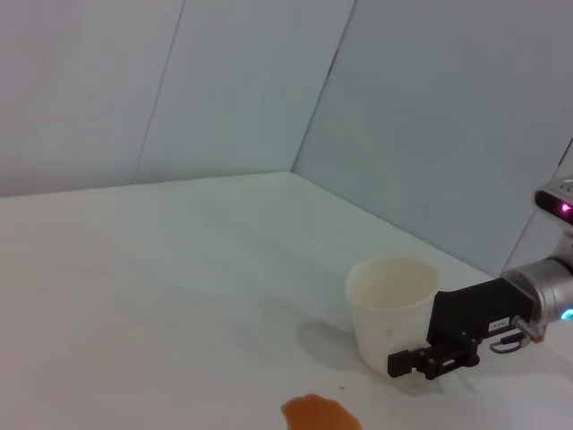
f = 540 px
[INFO] camera depth of the spot at (548, 382) (mm): 587
[INFO] camera depth of the spot at (309, 214) (mm): 798
[INFO] camera depth of the spot at (89, 167) (mm): 588
[INFO] camera depth of the spot at (344, 331) (mm): 510
